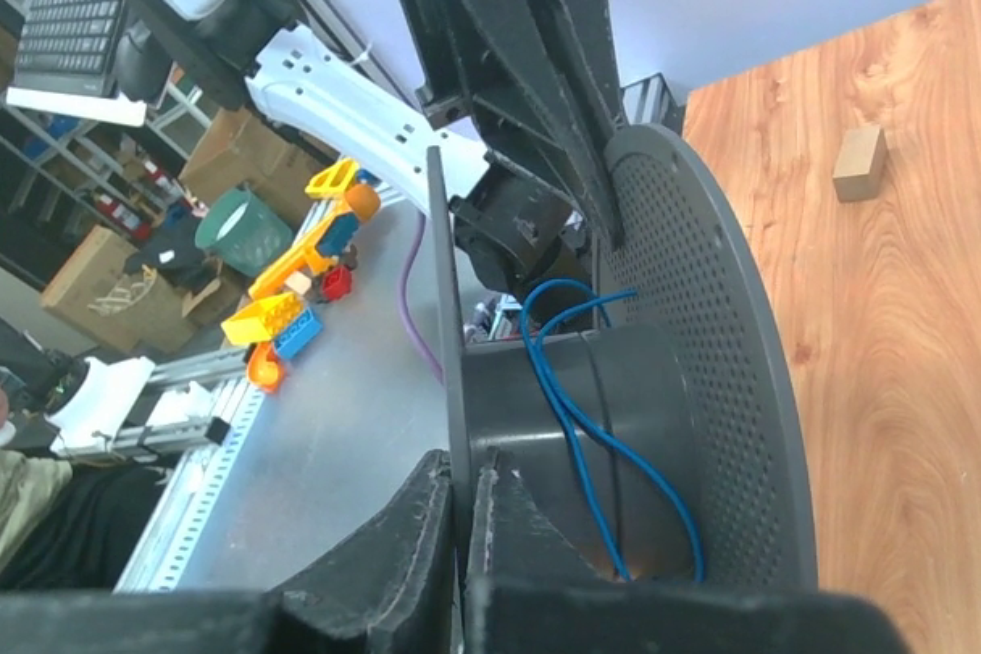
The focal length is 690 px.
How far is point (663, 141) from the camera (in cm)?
18.3
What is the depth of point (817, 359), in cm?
45.4
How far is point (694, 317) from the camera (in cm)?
18.2
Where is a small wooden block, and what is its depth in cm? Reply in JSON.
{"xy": [860, 159], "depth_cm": 49.2}
